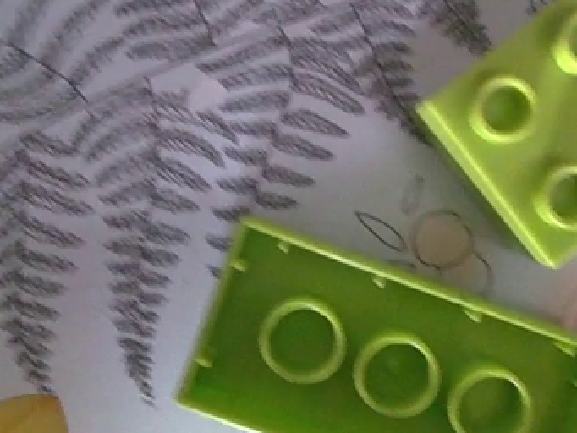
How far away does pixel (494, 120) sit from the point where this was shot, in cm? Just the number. 9.5
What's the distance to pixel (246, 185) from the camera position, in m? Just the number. 0.117
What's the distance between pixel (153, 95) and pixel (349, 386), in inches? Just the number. 2.4
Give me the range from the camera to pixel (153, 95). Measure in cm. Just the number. 11.6
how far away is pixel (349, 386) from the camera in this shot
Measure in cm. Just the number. 10.9
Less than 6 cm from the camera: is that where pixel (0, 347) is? No
